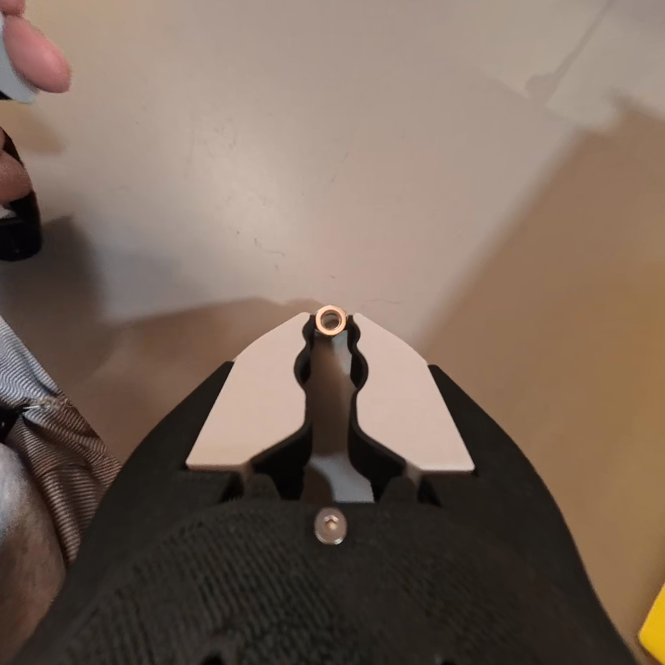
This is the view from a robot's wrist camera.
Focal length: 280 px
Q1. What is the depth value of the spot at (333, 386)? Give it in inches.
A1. Approximately 5.8 inches.

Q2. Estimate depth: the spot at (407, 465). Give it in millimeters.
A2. About 65 millimeters.

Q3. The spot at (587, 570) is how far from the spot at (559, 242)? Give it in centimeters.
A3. Just about 16.2 centimeters.

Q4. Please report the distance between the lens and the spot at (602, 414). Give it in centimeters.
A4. The depth is 13.8 centimeters.

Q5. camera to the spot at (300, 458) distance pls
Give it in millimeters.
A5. 76 millimeters, roughly.

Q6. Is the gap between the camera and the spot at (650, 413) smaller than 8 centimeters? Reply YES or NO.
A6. NO

